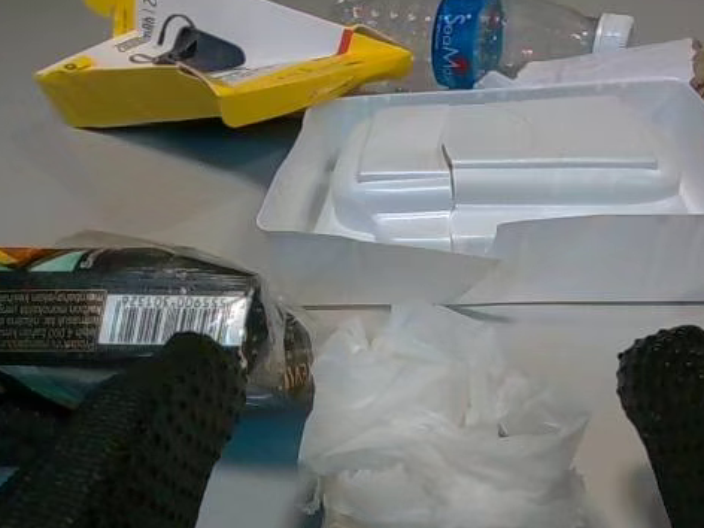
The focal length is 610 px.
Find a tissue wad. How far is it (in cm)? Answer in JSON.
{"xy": [436, 472], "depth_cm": 10.6}
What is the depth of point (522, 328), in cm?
16.7
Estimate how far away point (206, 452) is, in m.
0.085
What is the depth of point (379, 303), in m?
0.180
